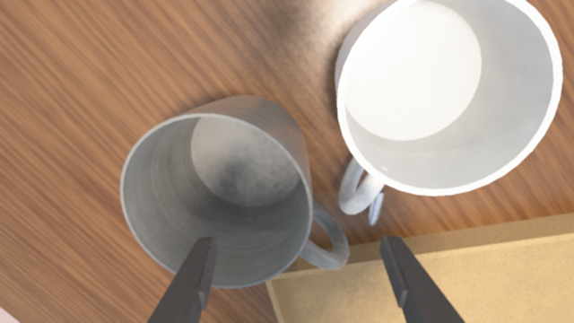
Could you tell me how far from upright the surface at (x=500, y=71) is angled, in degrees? approximately 0 deg
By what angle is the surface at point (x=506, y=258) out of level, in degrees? approximately 0 deg
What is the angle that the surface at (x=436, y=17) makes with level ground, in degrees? approximately 0 deg
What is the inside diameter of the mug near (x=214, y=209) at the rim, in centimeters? approximately 9.7 centimetres
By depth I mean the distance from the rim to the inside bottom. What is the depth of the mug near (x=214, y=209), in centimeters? approximately 7.9 centimetres
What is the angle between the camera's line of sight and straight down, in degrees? approximately 22 deg
